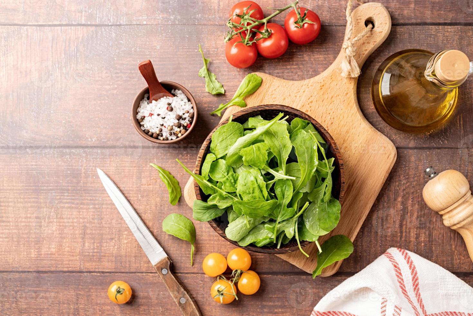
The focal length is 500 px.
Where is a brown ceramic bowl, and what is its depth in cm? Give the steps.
Position in the image: (269, 115)
Edges: (222, 236), (311, 118)
Span in the image = √((311 - 222)² + (236 - 118)²) = 148 px
True span ≈ 18.6 cm
Depth = focal length × true span / span in the image = 500 × 18.6 / 148 = 62.8 cm
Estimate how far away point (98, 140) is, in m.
0.744
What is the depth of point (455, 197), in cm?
67.3
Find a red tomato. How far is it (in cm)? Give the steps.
Position in the image: (306, 27)
Edges: (284, 27), (319, 26)
Span in the image = √((319 - 284)² + (27 - 26)²) = 35 px
True span ≈ 5.0 cm
Depth = focal length × true span / span in the image = 500 × 5.0 / 35 = 71.4 cm
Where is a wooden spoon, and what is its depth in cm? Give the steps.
Position in the image: (153, 81)
Edges: (142, 61), (161, 97)
Span in the image = √((161 - 142)² + (97 - 61)²) = 41 px
True span ≈ 5.5 cm
Depth = focal length × true span / span in the image = 500 × 5.5 / 41 = 67.1 cm
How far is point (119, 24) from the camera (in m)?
0.746
